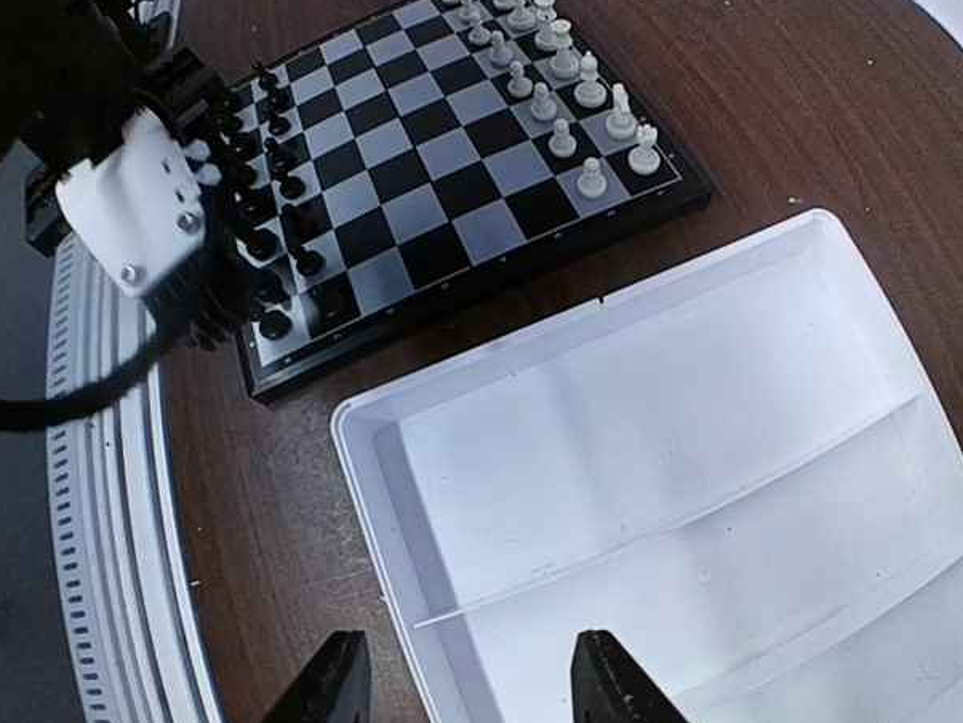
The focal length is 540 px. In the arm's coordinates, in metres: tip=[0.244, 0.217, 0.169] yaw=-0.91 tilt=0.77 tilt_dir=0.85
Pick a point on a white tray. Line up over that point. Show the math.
White tray: pixel (704, 466)
Going straight down, the gripper lands at: (530, 598)
Offset right in the picture ≈ 0.086 m
Offset up in the picture ≈ 0.056 m
Picture right, in the arm's axes = (cos(yaw), sin(yaw)) = (cos(-0.91), sin(-0.91)) = (0.614, -0.790)
Picture up, in the arm's axes = (-sin(yaw), cos(yaw)) = (0.790, 0.614)
Move = offset right * picture right + offset up * picture up = 0.086 * (0.614, -0.790) + 0.056 * (0.790, 0.614) = (0.097, -0.034) m
New position = tip + move = (0.244, 0.217) + (0.097, -0.034) = (0.341, 0.183) m
Distance to move = sqrt(0.097^2 + (-0.034)^2) = 0.103 m
Lined up before the move (within 0.02 m)? 0.103 >= 0.02, so no
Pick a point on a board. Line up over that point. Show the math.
Board: pixel (439, 199)
Going straight down, the gripper lands at: (530, 598)
Offset right in the picture ≈ -0.039 m
Offset up in the picture ≈ 0.211 m
Picture right, in the arm's axes = (cos(yaw), sin(yaw)) = (cos(-0.91), sin(-0.91)) = (0.614, -0.790)
Picture up, in the arm's axes = (-sin(yaw), cos(yaw)) = (0.790, 0.614)
Move = offset right * picture right + offset up * picture up = -0.039 * (0.614, -0.790) + 0.211 * (0.790, 0.614) = (0.143, 0.160) m
New position = tip + move = (0.244, 0.217) + (0.143, 0.160) = (0.387, 0.377) m
Distance to move = sqrt(0.143^2 + 0.160^2) = 0.215 m
Lined up before the move (within 0.02 m)? 0.215 >= 0.02, so no
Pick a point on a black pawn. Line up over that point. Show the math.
Black pawn: pixel (274, 325)
Going straight down, the gripper lands at: (530, 598)
Offset right in the picture ≈ -0.131 m
Offset up in the picture ≈ 0.142 m
Picture right, in the arm's axes = (cos(yaw), sin(yaw)) = (cos(-0.91), sin(-0.91)) = (0.614, -0.790)
Picture up, in the arm's axes = (-sin(yaw), cos(yaw)) = (0.790, 0.614)
Move = offset right * picture right + offset up * picture up = -0.131 * (0.614, -0.790) + 0.142 * (0.790, 0.614) = (0.032, 0.191) m
New position = tip + move = (0.244, 0.217) + (0.032, 0.191) = (0.276, 0.408) m
Distance to move = sqrt(0.032^2 + 0.191^2) = 0.194 m
Lined up before the move (within 0.02 m)? 0.194 >= 0.02, so no
